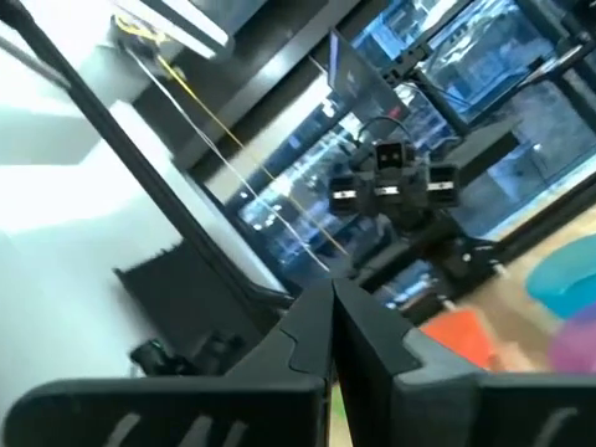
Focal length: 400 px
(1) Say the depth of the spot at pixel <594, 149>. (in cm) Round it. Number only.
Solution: 305
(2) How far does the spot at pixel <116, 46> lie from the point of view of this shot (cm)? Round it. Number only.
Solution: 332
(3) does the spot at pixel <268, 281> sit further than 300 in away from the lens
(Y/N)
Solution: N
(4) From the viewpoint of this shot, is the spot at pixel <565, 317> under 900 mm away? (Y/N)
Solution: Y
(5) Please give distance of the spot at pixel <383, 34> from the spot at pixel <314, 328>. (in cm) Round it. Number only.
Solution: 388
